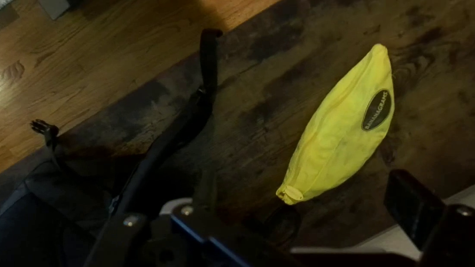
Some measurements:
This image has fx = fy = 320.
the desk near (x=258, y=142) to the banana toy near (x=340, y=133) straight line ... 108 mm
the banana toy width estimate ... 86 mm
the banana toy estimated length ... 199 mm
